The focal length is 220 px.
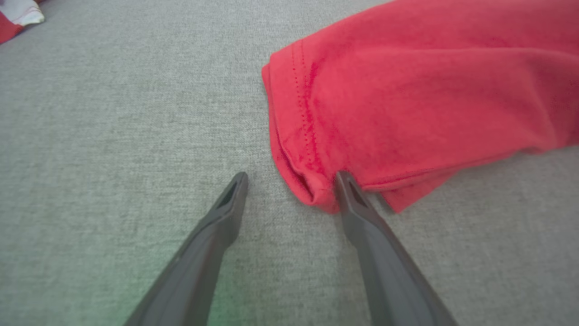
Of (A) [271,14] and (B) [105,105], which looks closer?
(B) [105,105]

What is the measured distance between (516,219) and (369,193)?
77 mm

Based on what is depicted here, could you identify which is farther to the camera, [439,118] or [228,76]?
[228,76]

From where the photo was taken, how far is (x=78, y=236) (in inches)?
3.37

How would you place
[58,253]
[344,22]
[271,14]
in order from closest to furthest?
[58,253] → [344,22] → [271,14]

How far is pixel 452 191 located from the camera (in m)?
0.108

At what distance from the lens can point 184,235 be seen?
0.089 metres

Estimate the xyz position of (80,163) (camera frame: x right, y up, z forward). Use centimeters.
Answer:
(-9.8, 0.5, 9.8)

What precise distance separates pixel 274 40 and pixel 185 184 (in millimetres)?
116

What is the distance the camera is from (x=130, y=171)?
0.098 metres

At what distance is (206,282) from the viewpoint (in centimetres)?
6.9

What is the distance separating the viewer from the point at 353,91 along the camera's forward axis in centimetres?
10.3

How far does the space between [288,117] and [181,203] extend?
63mm

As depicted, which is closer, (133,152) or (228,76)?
(133,152)

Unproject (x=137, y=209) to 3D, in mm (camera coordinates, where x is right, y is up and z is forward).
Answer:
(-66, -15, 92)

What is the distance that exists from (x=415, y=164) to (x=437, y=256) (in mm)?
42

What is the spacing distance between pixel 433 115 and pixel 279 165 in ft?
0.237

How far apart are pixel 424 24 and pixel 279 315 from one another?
0.479 feet

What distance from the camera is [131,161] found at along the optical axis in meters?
0.100

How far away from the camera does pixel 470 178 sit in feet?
0.367

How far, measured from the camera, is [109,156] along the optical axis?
10.1 centimetres

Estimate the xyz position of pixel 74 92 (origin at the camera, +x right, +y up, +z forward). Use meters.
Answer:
(-0.122, 0.046, 0.117)

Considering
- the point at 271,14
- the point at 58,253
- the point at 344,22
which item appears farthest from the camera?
the point at 271,14
